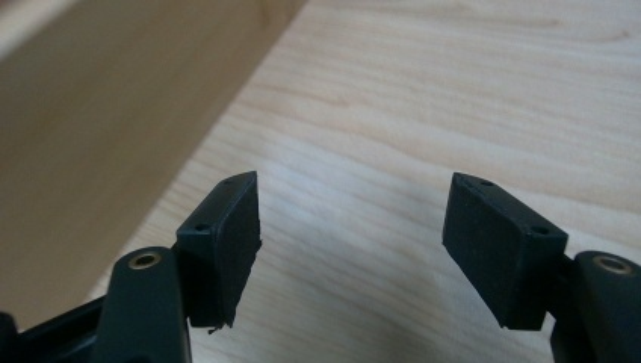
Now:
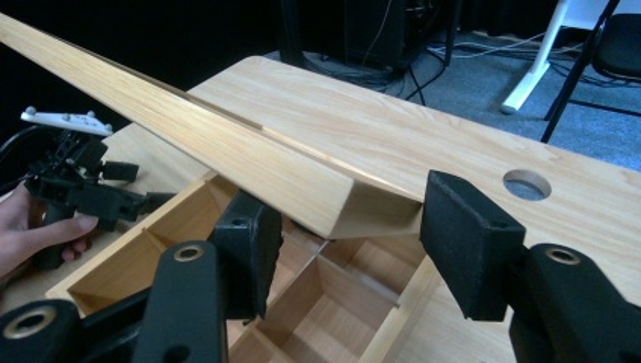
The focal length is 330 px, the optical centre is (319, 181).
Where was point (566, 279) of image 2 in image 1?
on the gripper
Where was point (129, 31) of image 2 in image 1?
out of view
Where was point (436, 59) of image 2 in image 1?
out of view
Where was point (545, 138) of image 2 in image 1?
out of view
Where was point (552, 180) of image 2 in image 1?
out of view
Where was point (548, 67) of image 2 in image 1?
out of view
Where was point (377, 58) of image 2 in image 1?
out of view
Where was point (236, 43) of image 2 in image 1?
out of view
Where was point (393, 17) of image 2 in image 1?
out of view
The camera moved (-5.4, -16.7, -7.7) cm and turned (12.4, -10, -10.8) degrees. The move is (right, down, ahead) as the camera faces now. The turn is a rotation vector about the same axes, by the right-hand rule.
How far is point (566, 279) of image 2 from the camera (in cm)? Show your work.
In image 1: it moves with the camera, so can't triangulate
Depth ~ 6.0 cm
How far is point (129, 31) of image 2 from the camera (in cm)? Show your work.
In image 1: out of view, so can't triangulate
Depth ~ 95.1 cm
